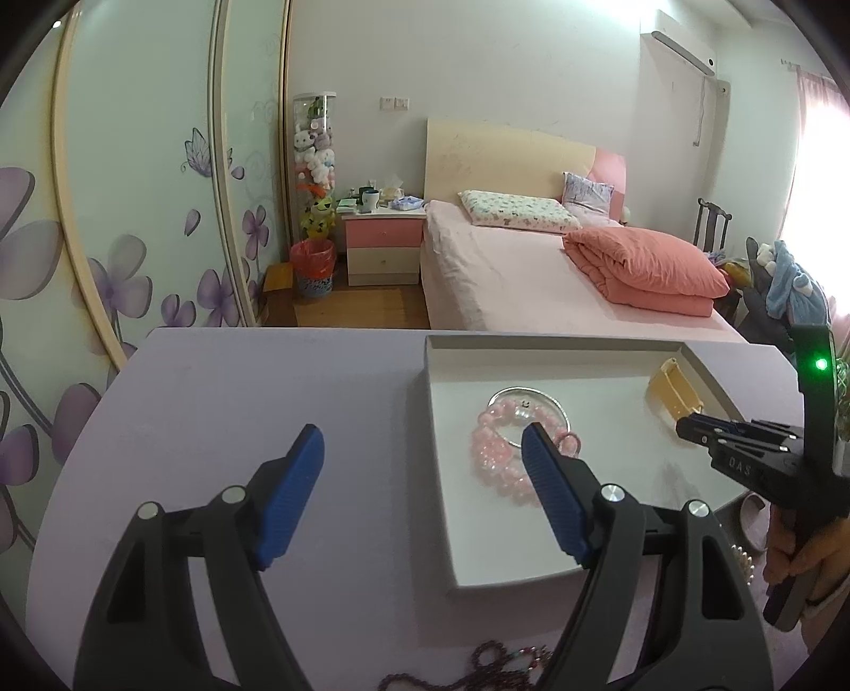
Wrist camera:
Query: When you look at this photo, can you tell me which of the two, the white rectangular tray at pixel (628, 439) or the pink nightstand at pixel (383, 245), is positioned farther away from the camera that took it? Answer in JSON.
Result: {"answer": "pink nightstand"}
